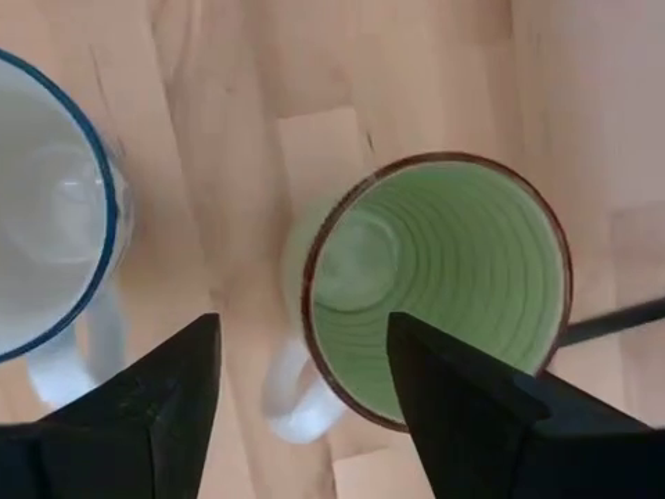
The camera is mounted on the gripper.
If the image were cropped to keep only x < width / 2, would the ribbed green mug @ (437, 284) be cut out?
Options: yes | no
yes
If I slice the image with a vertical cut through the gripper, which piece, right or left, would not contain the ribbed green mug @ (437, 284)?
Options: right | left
left
